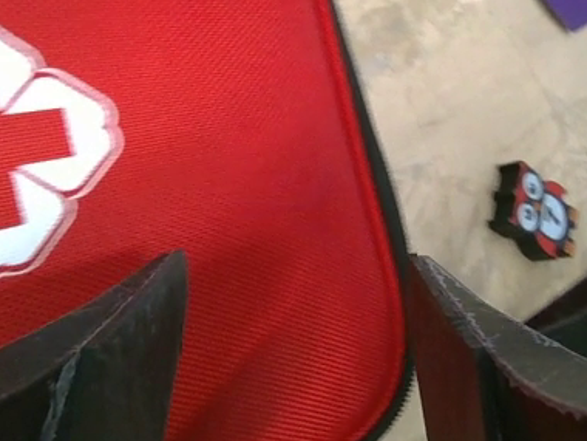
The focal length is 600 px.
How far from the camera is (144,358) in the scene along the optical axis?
0.377 ft

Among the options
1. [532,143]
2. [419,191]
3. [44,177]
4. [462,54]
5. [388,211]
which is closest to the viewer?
[44,177]

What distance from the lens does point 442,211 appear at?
1.205ft

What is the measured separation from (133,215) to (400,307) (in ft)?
0.326

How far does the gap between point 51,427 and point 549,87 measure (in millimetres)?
457

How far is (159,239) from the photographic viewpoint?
0.161 meters

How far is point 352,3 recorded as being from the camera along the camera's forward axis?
13.75 inches

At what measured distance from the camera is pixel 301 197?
18.8 centimetres

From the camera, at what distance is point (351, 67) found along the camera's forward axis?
211 mm

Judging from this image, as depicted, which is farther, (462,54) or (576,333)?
(462,54)

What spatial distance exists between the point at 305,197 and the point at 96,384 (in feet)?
0.352

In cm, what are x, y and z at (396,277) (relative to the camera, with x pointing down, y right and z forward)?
(2.0, 3.6, 21.0)

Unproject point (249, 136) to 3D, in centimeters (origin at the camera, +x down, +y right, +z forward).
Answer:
(-2.5, -1.3, 17.9)

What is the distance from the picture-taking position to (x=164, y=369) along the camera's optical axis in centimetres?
12.9

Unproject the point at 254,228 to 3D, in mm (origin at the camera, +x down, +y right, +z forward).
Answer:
(2, -11, 177)

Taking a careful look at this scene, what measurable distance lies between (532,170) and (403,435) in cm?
19.1

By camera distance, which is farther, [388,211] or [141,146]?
[388,211]

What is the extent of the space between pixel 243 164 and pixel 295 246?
30 mm

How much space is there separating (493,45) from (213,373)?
34.5 centimetres

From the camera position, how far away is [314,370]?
18.5cm

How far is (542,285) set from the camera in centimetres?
41.2

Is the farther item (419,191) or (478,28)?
(478,28)

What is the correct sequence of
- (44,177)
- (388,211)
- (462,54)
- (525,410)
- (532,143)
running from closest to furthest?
(525,410), (44,177), (388,211), (462,54), (532,143)
